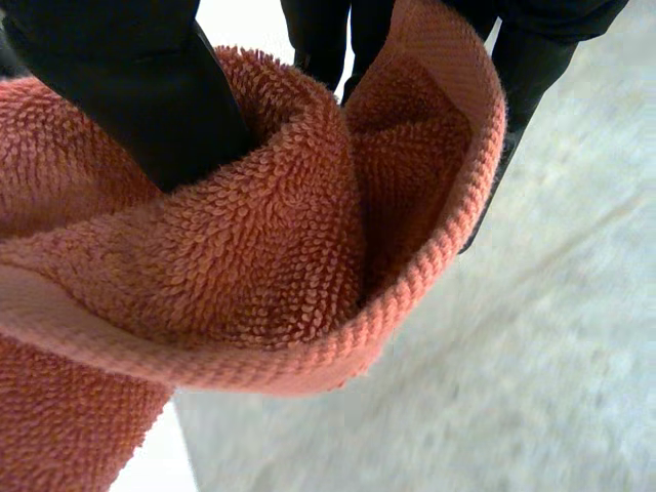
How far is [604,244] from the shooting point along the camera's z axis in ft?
2.092

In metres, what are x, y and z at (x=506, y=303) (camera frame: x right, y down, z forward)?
(0.290, 0.097, 0.639)

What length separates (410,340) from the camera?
655mm

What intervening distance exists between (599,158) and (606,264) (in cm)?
21.5

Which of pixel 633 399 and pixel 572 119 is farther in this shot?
pixel 572 119

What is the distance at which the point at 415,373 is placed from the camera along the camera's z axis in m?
0.625

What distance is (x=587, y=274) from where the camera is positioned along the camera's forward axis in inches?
24.56

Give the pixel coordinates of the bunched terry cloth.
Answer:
[255,257]

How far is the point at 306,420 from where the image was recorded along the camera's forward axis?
2.091ft

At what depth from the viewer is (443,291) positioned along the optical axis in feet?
2.240

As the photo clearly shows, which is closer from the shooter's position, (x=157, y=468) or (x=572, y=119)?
(x=157, y=468)

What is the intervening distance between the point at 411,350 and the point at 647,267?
14.77 inches

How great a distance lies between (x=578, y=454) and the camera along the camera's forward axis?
51.4 cm

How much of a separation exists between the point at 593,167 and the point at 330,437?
64.5cm

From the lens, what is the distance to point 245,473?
0.624 m

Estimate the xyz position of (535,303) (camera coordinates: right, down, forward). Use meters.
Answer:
(0.330, 0.096, 0.627)

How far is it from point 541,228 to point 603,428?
314mm
